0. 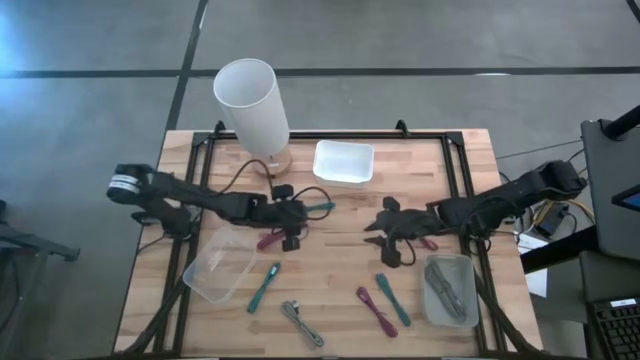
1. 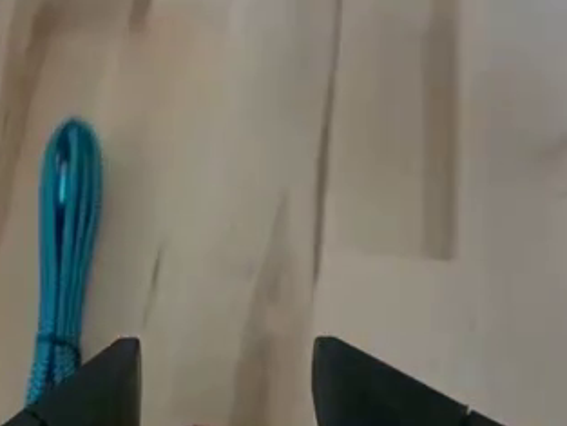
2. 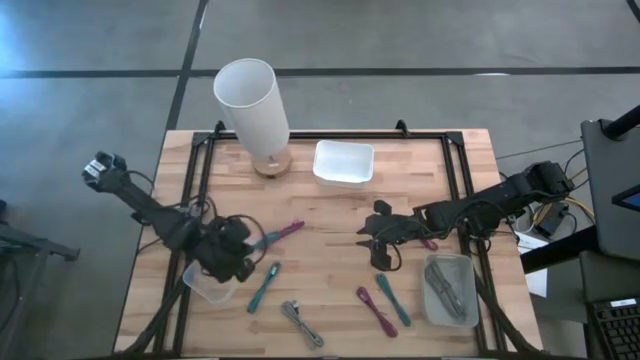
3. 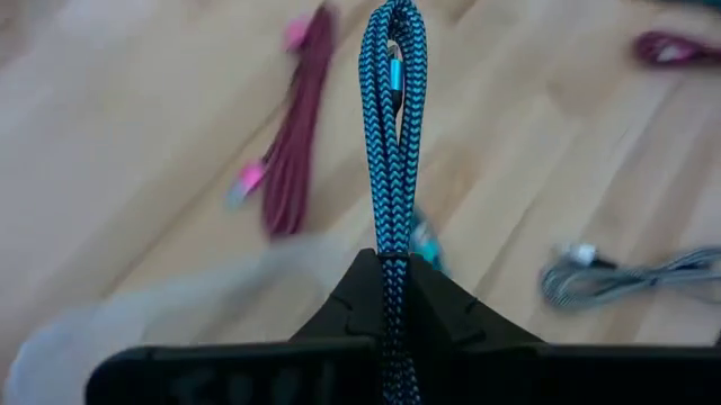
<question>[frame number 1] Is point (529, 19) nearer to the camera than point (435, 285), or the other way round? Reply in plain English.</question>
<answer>Pretty sure it's point (435, 285).</answer>
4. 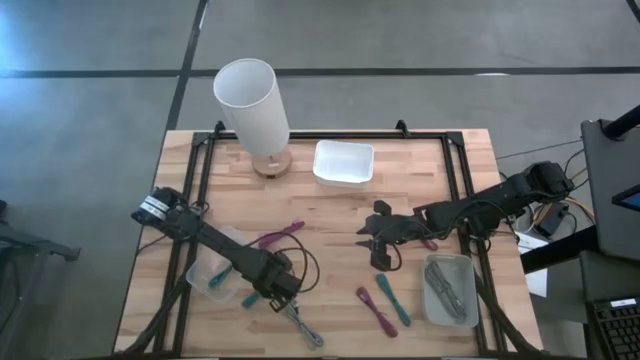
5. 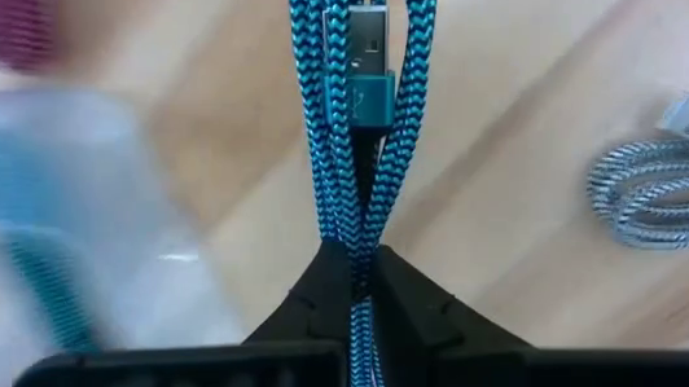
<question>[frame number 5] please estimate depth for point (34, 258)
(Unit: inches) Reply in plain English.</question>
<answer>Estimated at 6.3 inches.</answer>
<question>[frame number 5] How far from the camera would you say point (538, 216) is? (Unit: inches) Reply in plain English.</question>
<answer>Roughly 6.1 inches.</answer>
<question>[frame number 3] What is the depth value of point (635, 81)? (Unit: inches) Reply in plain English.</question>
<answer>Somewhere near 12.4 inches.</answer>
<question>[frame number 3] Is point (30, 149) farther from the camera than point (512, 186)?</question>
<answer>No.</answer>
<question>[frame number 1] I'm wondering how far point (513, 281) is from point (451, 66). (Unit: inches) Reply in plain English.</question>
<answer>Looks like 3.3 inches.</answer>
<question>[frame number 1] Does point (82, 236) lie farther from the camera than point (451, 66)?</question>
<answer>No.</answer>
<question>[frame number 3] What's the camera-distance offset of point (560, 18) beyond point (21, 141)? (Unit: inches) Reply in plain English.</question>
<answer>Approximately 3.6 inches.</answer>
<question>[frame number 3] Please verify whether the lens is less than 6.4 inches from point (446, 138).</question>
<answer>No.</answer>
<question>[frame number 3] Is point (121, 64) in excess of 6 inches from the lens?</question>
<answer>Yes.</answer>
